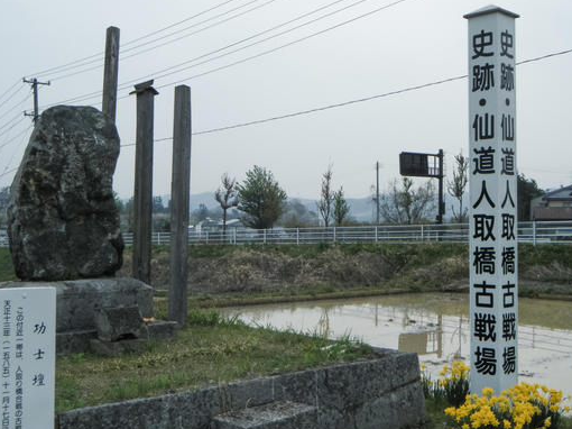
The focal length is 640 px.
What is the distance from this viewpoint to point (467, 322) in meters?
11.2

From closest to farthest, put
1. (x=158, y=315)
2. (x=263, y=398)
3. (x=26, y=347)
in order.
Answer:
(x=26, y=347), (x=263, y=398), (x=158, y=315)

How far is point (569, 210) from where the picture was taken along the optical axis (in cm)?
3969

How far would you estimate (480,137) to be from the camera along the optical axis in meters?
4.76

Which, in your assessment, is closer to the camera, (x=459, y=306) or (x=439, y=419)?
(x=439, y=419)

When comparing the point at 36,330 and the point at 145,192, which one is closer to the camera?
the point at 36,330

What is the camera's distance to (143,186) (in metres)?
7.35

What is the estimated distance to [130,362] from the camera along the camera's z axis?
476 cm

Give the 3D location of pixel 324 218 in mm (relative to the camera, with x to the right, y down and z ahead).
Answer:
(2114, 219, 35211)

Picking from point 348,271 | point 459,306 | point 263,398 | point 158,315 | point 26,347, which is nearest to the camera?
point 26,347

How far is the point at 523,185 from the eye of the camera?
4038cm

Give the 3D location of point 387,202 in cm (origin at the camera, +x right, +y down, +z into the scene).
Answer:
(674, -78, 4279)

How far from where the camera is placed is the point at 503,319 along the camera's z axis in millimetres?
4577

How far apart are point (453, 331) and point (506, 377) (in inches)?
226

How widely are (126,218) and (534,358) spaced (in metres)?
41.2

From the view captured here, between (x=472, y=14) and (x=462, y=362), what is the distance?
4.43 meters

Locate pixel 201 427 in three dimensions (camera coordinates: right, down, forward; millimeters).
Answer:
(-494, 1240, 3742)

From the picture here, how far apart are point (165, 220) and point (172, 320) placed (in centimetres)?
3744

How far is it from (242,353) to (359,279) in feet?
45.4

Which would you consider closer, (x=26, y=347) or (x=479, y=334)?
(x=26, y=347)

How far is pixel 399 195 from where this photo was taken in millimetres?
36698

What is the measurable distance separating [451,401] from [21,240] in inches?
153

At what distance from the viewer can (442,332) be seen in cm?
1011
